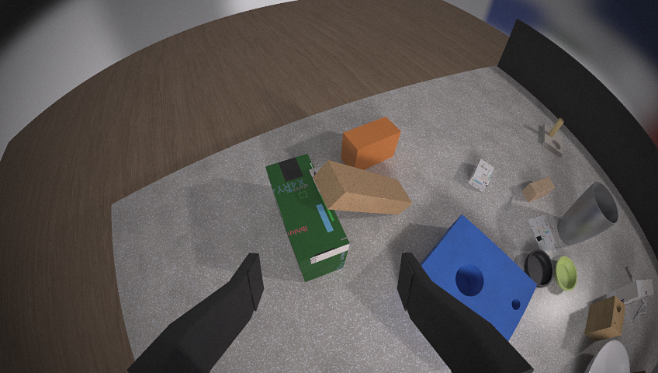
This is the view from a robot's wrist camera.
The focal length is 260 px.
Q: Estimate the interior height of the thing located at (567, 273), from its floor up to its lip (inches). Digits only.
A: 0.5
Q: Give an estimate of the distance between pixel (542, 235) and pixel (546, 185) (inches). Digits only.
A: 4.1
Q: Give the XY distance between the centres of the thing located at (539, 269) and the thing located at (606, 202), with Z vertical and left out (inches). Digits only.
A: 5.6
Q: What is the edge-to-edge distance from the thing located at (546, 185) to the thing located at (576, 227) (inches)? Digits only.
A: 2.2
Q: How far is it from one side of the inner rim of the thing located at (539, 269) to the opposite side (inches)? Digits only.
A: 2.4
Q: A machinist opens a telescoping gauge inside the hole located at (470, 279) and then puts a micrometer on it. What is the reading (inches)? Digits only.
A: 1.7
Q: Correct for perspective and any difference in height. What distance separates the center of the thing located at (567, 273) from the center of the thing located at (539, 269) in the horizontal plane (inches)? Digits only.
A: 2.9
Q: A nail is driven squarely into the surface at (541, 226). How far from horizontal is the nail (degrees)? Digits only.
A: 90
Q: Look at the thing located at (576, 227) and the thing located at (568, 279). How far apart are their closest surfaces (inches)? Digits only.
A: 1.4
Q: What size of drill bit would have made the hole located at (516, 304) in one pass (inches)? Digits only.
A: 0.6
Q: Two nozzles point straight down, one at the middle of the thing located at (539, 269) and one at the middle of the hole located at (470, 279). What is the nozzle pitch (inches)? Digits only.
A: 6.7
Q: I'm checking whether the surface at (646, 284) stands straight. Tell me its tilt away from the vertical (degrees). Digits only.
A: 90
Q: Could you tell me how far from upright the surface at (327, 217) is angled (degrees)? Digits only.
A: 90
